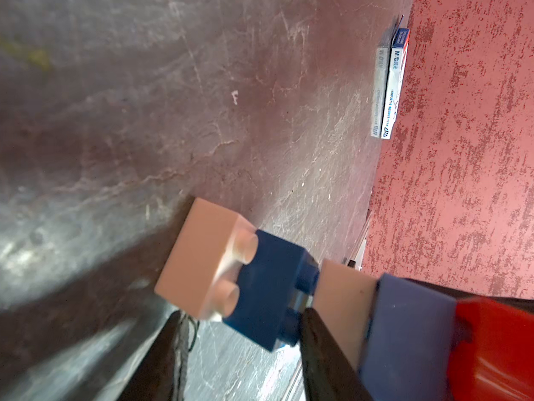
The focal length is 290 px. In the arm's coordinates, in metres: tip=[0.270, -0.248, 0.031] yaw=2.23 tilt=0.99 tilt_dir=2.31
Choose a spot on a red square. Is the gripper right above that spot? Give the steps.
Red square: pixel (518, 359)
Where the gripper would land: (242, 324)
Error right in the image ~ 0.010 m
Error up in the image ~ 0.024 m, ignoring height (the point only appears below the landing spot because of the viewpoint)
Image right, in the arm's axes = (cos(yaw), sin(yaw)) = (cos(2.23), sin(2.23)) = (-0.612, 0.790)
Image up, in the arm's axes = (-sin(yaw), cos(yaw)) = (-0.790, -0.612)
Move = error right * image right + error up * image up = 0.010 * (-0.612, 0.790) + 0.024 * (-0.790, -0.612) = (-0.025, -0.007) m
Goal = tip + move = (0.270, -0.248) + (-0.025, -0.007) = (0.245, -0.255) m
Length of the move = sqrt((-0.025)**2 + (-0.007)**2) = 0.026 m
Lined up (within 0.02 m)? 0.026 >= 0.02, so no
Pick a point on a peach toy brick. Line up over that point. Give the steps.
Peach toy brick: pixel (202, 262)
Where the gripper would land: (242, 324)
Error right in the image ~ -0.003 m
Error up in the image ~ 0.022 m
Image right, in the arm's axes = (cos(yaw), sin(yaw)) = (cos(2.23), sin(2.23)) = (-0.612, 0.790)
Image up, in the arm's axes = (-sin(yaw), cos(yaw)) = (-0.790, -0.612)
Move = error right * image right + error up * image up = -0.003 * (-0.612, 0.790) + 0.022 * (-0.790, -0.612) = (-0.016, -0.016) m
Goal = tip + move = (0.270, -0.248) + (-0.016, -0.016) = (0.254, -0.264) m
Length of the move = sqrt((-0.016)**2 + (-0.016)**2) = 0.023 m
Lined up before the move (within 0.02 m)? 0.023 >= 0.02, so no
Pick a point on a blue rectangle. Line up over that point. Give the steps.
Blue rectangle: pixel (408, 345)
Where the gripper would land: (242, 324)
Error right in the image ~ 0.014 m
Error up in the image ~ 0.010 m, ignoring height (the point only appears below the landing spot because of the viewpoint)
Image right, in the arm's axes = (cos(yaw), sin(yaw)) = (cos(2.23), sin(2.23)) = (-0.612, 0.790)
Image up, in the arm's axes = (-sin(yaw), cos(yaw)) = (-0.790, -0.612)
Move = error right * image right + error up * image up = 0.014 * (-0.612, 0.790) + 0.010 * (-0.790, -0.612) = (-0.016, 0.005) m
Goal = tip + move = (0.270, -0.248) + (-0.016, 0.005) = (0.254, -0.243) m
Length of the move = sqrt((-0.016)**2 + 0.005**2) = 0.017 m
Lined up before the move (within 0.02 m)? 0.017 < 0.02, so yes
